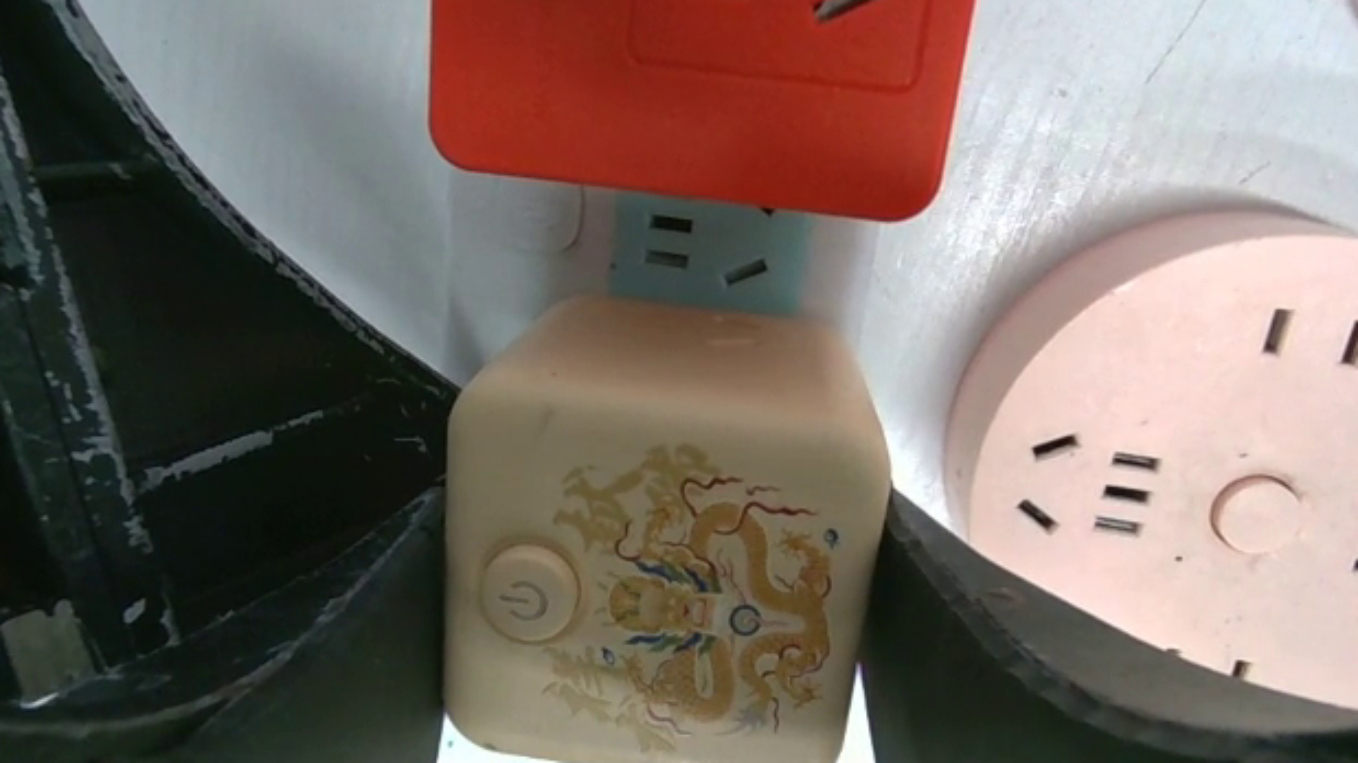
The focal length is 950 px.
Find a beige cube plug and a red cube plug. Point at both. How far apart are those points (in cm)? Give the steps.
Beige cube plug: pixel (668, 538), depth: about 12.0 cm
Red cube plug: pixel (711, 23), depth: about 11.3 cm
Gap in the image plane: about 6.3 cm
Depth gap = 12.0 - 11.3 = 0.7 cm
Straight-line distance = sqrt(gap in the image plane^2 + depth gap^2) = sqrt(6.3^2 + 0.7^2) = 6.3 cm
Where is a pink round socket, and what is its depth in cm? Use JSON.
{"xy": [1260, 461], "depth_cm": 16.5}
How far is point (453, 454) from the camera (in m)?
0.122
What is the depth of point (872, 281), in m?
0.194
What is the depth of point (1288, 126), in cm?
17.5
